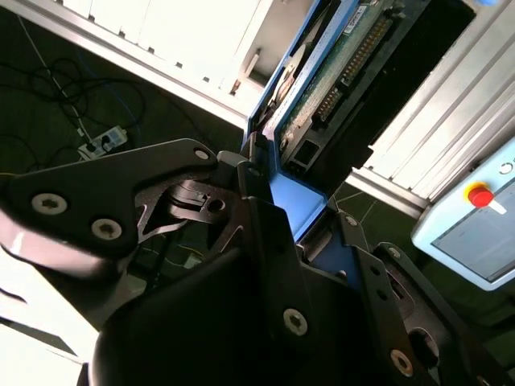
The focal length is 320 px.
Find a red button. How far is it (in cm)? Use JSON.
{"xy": [479, 196], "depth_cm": 45.3}
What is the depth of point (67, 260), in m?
0.06
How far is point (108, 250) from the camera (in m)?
0.07
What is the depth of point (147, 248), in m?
1.65
